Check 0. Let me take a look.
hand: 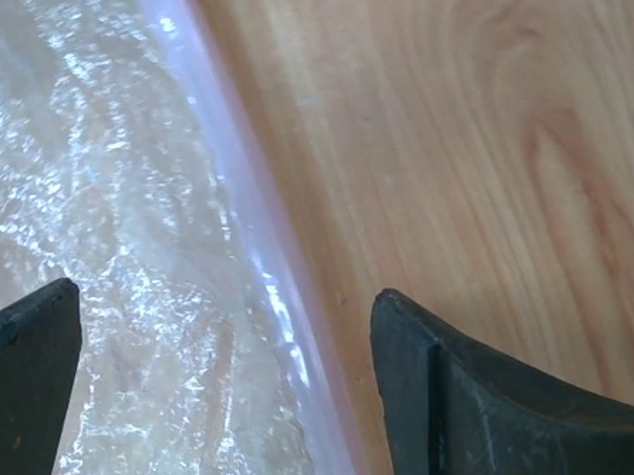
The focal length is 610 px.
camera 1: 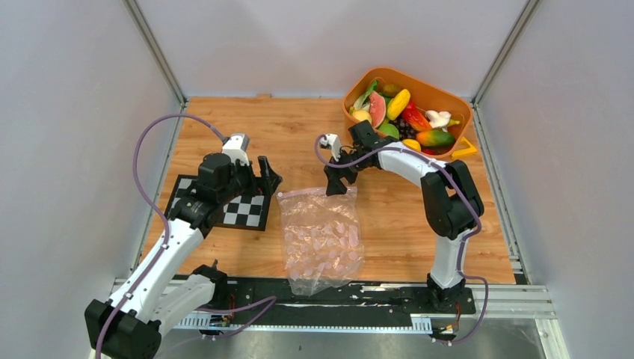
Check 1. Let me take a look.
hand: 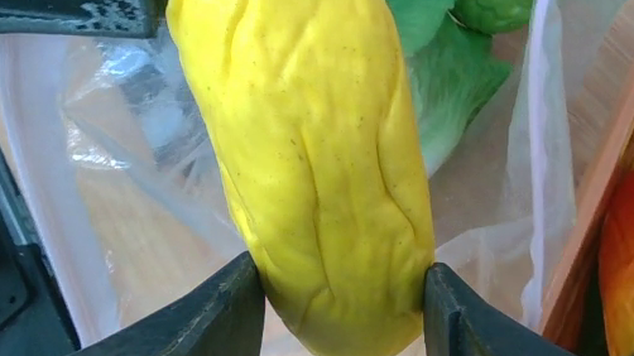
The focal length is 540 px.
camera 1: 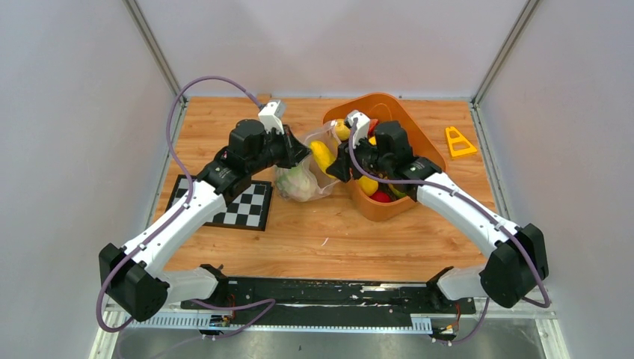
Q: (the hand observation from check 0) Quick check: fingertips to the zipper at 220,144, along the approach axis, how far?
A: Around 5.1 centimeters
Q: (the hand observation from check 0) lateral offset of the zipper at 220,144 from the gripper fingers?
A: 0.2 centimeters left
